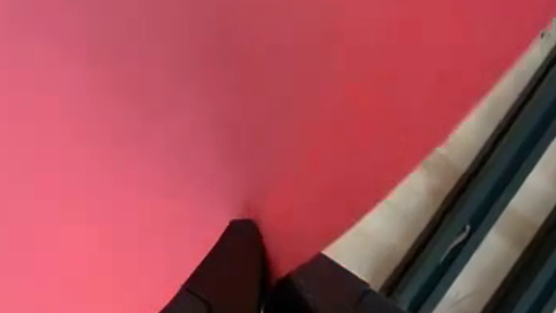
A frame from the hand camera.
So how far away from us is point (12, 101) in this picture? Give it in cm. Reply in plain English.

Around 14.1 cm.

Compute the norm of the vector from point (12, 101) to point (537, 229). Give it in cm. Reply in plain English.

Looks like 27.8 cm.

Tell me if point (26, 164) is beyond 30 cm from the camera.

no

I wonder if point (399, 292) is further away from the camera than point (287, 287).

yes

Which has more distance from the camera: point (253, 310) or point (537, 229)? Reply in plain English.

Point (537, 229), it's more distant.

In this image, is point (509, 115) over 20 cm away from the camera?

yes

Checking: how far is point (287, 287) from point (253, 310)? Give it in cm. Reply in plain English.

Somewhere around 1.3 cm.

